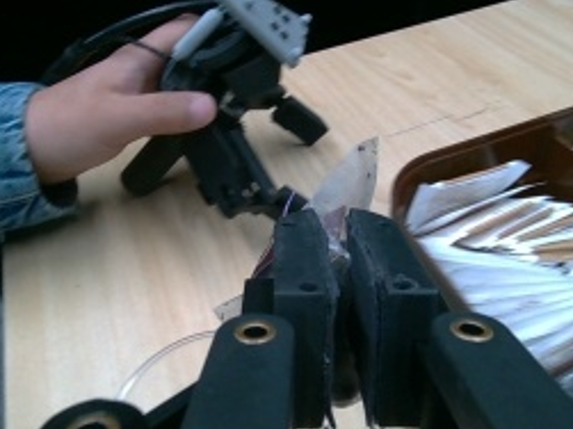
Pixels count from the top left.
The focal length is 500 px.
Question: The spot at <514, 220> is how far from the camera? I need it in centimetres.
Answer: 26.9

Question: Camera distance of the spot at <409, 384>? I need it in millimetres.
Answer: 78

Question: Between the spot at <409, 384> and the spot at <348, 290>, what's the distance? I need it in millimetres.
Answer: 21

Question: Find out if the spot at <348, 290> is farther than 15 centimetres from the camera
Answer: No

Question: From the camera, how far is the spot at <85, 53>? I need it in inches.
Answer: 11.4

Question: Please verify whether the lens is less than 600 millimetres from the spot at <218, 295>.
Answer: Yes

